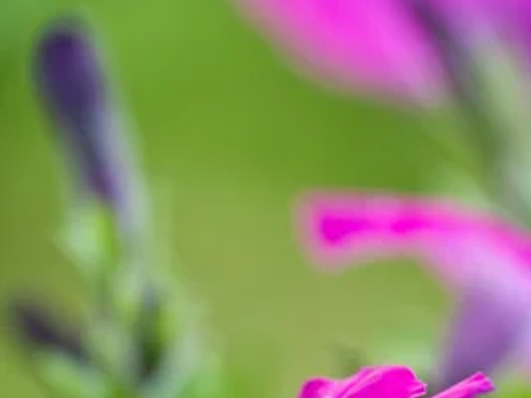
**Question:** Guess how far the flower bud located at (86,120) is from the lens.
**Answer:** 299 mm

**Question:** For this image, determine the depth of the spot at pixel (126,281).
**Answer:** 284 mm

**Question:** Which is closest to the camera between the spot at pixel (146,339) and the spot at pixel (528,52)?
**Answer:** the spot at pixel (146,339)

**Question:** Estimate the camera's range to the spot at pixel (132,209).
**Answer:** 297 mm

**Question:** how far is the spot at pixel (132,209) from the flower bud located at (86,120) in real life
**Answer:** 12 mm

